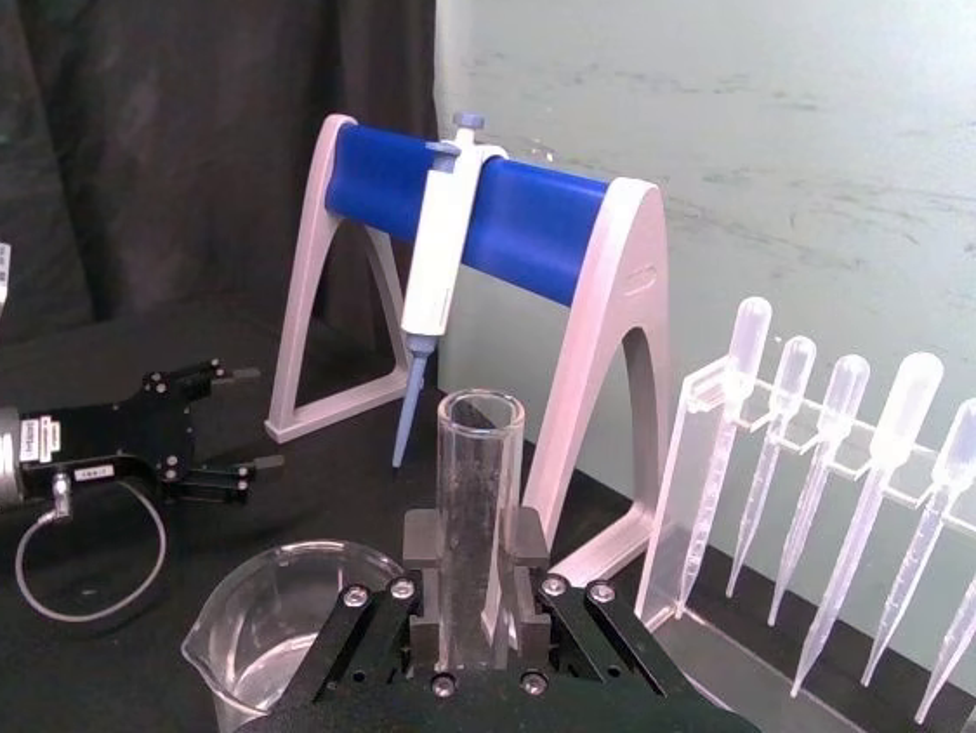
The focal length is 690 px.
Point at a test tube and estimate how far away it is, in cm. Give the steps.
Location: (480, 482)
Endpoints: (442, 529), (514, 530)
Size in the image = sqrt((514 - 442)^2 + (530 - 529)^2) = 72 px
Actual size ≈ 1.5 cm
Depth = focal length * actual size / size in the image = 690 * 1.5 / 72 = 14.4 cm
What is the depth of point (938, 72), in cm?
54.6
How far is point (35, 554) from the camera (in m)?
0.476
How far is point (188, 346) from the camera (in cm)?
76.0
